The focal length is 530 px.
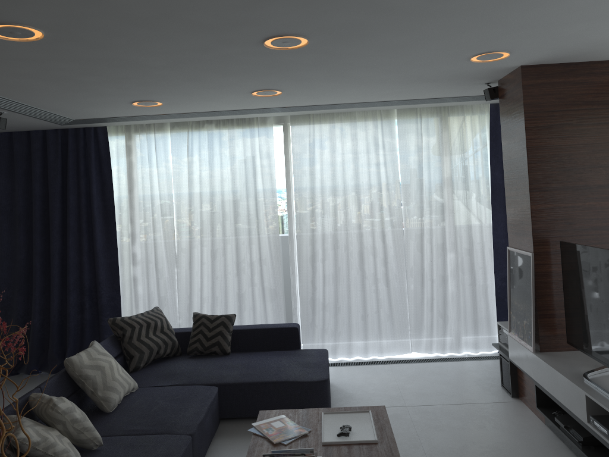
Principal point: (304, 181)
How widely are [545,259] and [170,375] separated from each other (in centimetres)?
300

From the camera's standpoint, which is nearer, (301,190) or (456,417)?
(456,417)

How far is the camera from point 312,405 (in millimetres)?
3996

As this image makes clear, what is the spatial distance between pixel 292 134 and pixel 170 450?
332cm

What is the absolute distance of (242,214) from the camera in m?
5.59

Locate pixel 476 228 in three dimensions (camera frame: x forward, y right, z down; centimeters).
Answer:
(545, 179, 48)

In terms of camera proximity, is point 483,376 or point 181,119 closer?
point 483,376

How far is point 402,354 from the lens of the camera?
17.7ft

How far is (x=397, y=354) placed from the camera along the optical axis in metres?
5.41

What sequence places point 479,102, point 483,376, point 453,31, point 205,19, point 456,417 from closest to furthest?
point 205,19 → point 453,31 → point 456,417 → point 483,376 → point 479,102

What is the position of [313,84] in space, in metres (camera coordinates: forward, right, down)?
(4.06, 0.07, -0.75)

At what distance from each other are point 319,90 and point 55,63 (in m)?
1.99

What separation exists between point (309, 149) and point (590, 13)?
3.14 meters

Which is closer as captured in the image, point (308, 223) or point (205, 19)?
point (205, 19)

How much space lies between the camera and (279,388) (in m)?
4.01

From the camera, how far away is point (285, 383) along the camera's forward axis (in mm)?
4009

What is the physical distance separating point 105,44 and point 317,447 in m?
2.43

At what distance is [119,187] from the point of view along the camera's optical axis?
18.4 feet

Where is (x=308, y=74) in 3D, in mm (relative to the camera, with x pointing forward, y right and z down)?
(3698, 27, -756)

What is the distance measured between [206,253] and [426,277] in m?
2.32

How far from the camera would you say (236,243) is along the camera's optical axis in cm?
550

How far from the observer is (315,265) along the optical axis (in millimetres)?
5426

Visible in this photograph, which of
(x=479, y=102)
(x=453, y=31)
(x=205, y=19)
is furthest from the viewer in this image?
(x=479, y=102)
